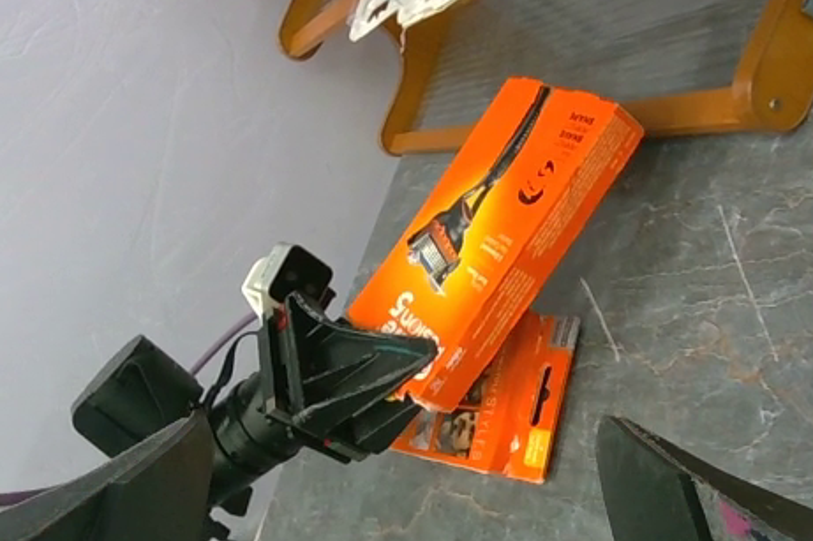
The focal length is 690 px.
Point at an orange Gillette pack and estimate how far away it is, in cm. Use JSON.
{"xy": [547, 150], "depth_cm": 35.3}
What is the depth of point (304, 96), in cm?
72.9
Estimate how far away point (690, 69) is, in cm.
39.2
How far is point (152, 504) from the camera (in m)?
0.115
